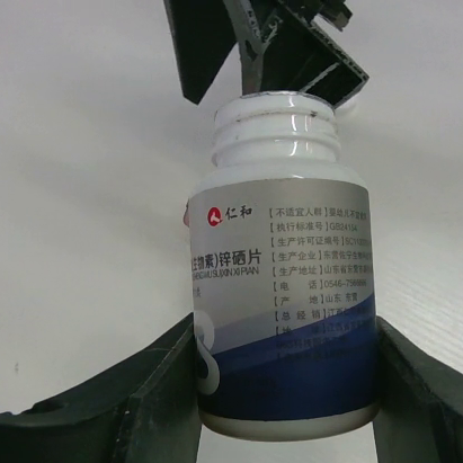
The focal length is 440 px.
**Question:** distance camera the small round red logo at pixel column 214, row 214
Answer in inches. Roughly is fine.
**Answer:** 4 in

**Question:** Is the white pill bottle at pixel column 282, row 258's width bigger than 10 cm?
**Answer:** Nope

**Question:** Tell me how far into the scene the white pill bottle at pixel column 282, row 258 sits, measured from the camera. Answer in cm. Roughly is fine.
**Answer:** 10 cm

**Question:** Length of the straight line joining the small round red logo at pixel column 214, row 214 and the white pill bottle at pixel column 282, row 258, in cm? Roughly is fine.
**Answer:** 2 cm

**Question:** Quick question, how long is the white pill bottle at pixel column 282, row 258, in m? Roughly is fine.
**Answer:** 0.08 m

